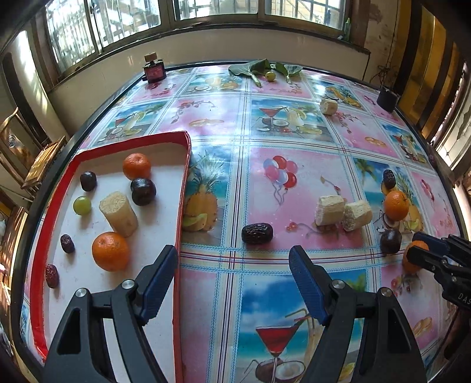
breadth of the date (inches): 0.7
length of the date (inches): 1.0
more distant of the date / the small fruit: small fruit
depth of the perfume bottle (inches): 14.1
